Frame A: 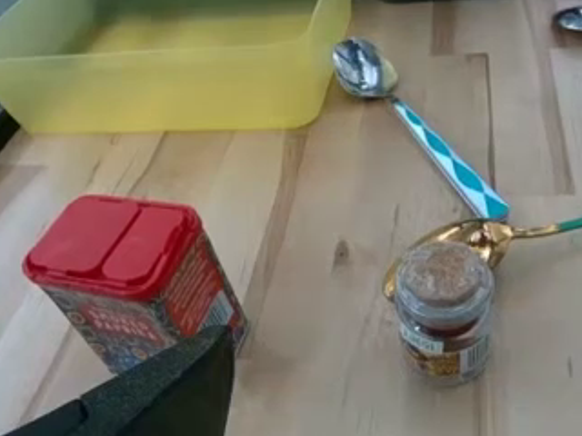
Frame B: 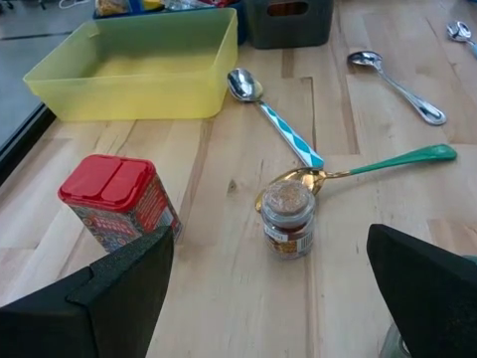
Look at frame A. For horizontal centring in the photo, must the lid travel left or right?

right

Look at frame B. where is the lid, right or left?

left

